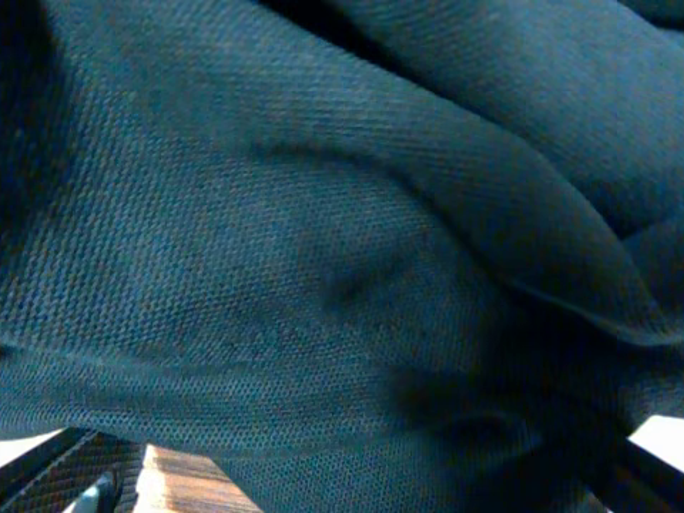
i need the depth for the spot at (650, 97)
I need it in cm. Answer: Approx. 7.2 cm
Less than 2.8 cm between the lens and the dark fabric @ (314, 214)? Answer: No
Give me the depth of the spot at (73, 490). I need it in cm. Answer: Approx. 7.2 cm
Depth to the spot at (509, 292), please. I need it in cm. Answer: Approx. 7.8 cm
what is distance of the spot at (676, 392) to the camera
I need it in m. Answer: Approx. 0.079 m
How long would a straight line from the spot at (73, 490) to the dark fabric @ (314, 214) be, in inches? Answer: Approx. 2.3 in
